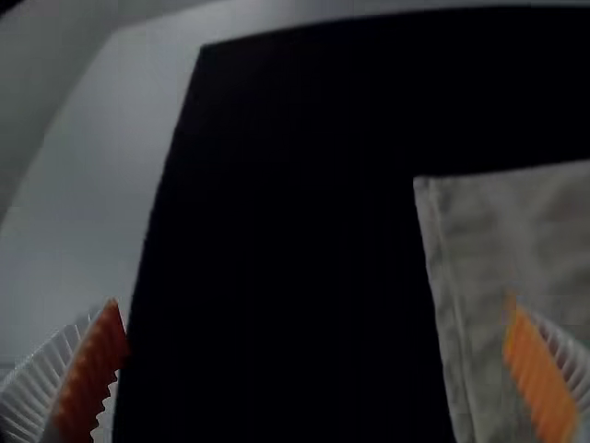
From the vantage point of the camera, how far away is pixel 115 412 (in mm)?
337

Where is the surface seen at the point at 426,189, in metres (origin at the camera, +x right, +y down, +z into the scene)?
(0.095, -0.036, 0.438)

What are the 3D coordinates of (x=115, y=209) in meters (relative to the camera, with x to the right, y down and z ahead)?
(-0.215, -0.023, 0.504)

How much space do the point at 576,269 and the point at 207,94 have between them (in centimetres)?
49.4

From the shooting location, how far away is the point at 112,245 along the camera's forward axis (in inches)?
18.32

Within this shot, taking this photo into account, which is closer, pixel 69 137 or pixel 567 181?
pixel 567 181

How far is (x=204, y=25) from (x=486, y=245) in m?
0.686

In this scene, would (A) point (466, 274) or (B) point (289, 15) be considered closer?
(A) point (466, 274)

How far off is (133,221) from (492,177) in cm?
35.0

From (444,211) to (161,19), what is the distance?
77.9 cm

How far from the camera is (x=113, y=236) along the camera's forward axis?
47.4 centimetres

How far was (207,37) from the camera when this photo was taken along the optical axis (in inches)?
31.10

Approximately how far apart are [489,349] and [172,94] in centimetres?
53.5

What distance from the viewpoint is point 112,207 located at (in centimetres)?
50.8

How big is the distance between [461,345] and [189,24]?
0.782 meters

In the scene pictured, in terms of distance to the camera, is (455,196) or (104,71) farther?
(104,71)

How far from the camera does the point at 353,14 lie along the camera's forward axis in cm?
75.9

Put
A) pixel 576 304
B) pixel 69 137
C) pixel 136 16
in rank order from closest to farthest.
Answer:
pixel 576 304
pixel 69 137
pixel 136 16

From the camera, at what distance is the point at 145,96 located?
2.207 feet

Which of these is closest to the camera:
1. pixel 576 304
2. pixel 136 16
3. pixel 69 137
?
pixel 576 304

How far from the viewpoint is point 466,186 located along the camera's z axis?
43.5 cm

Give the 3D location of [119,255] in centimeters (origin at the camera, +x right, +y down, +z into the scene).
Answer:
(-19.0, 2.3, 45.4)

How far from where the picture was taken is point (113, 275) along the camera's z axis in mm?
437
